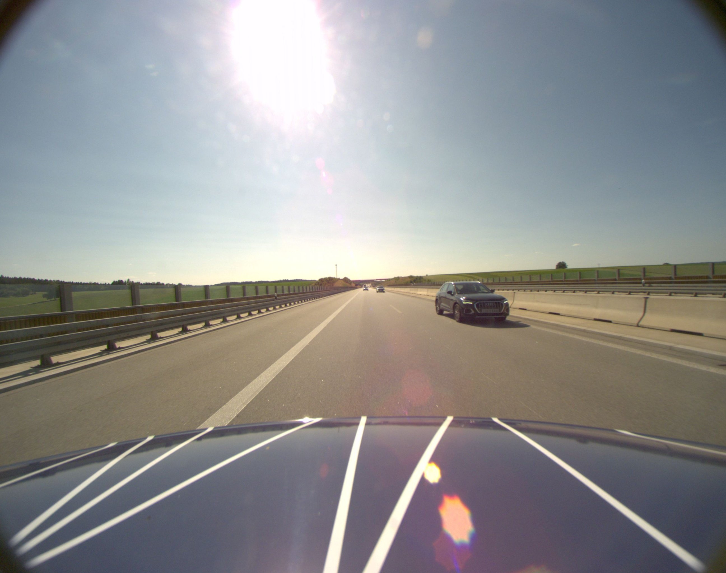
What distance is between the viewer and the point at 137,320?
24.2 ft

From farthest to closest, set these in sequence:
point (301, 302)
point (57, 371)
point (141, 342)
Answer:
1. point (301, 302)
2. point (141, 342)
3. point (57, 371)

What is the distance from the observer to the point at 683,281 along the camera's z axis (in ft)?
58.2

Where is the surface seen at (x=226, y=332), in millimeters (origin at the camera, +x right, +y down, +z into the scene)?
(-5443, 1698, 10053)

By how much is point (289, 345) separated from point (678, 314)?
9.87m

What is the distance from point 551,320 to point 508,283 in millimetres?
34112

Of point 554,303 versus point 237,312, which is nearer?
point 554,303

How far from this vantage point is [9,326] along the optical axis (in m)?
5.52

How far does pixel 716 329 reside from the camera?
17.9 feet

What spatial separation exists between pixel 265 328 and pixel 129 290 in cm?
459

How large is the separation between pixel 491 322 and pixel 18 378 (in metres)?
13.1

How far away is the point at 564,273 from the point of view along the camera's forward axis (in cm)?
2842

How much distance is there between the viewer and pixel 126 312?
8.16 meters

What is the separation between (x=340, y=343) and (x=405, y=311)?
8.84 metres

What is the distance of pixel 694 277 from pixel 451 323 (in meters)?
20.0

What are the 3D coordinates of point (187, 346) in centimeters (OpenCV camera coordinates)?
(-538, 173, 775)

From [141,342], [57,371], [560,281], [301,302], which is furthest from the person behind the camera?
[560,281]

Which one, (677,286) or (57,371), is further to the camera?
(677,286)

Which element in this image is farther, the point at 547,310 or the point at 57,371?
the point at 547,310

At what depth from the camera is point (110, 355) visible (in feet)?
21.2

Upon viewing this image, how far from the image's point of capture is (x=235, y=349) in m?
7.19

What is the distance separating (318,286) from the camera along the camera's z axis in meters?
42.6

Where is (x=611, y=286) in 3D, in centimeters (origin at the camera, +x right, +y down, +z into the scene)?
(2113, -26, 2176)
